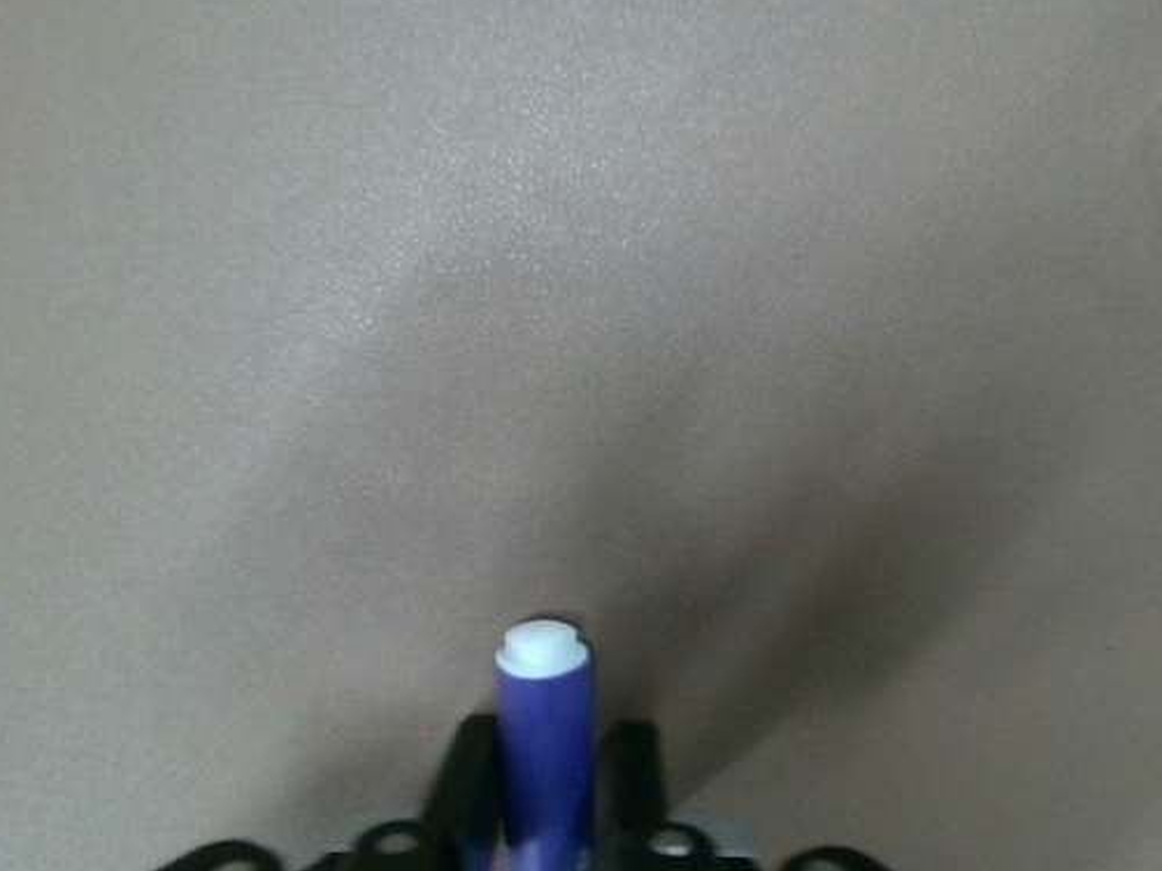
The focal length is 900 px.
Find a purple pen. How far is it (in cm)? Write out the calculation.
Location: (542, 779)
Edge pixels: (506, 801), (594, 801)
Size in pixels = 594 − 506 = 88 px
Real size ≈ 1.4 cm
Distance = focal length × real size / size in pixels = 900 × 1.4 / 88 = 14.3 cm
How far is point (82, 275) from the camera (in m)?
0.146
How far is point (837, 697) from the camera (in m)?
0.155
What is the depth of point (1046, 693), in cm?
15.6
